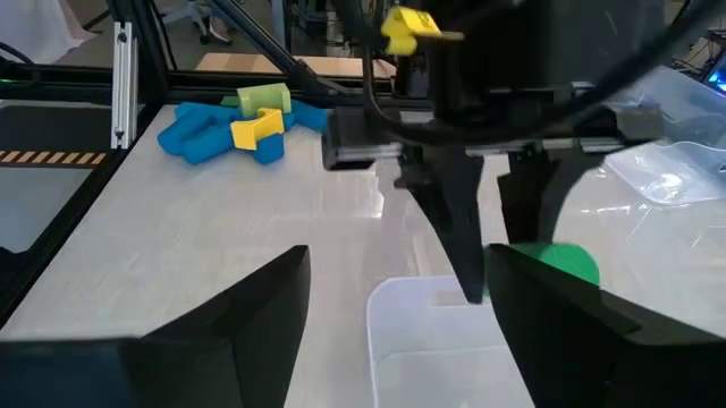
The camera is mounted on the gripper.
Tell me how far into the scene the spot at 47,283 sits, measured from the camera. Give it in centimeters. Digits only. 29.1
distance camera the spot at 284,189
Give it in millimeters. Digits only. 391
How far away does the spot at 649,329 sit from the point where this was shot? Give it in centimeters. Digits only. 6.0
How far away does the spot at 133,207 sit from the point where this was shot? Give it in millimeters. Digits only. 358
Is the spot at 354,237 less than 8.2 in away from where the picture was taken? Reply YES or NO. NO.
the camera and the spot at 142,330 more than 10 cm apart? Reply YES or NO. YES.
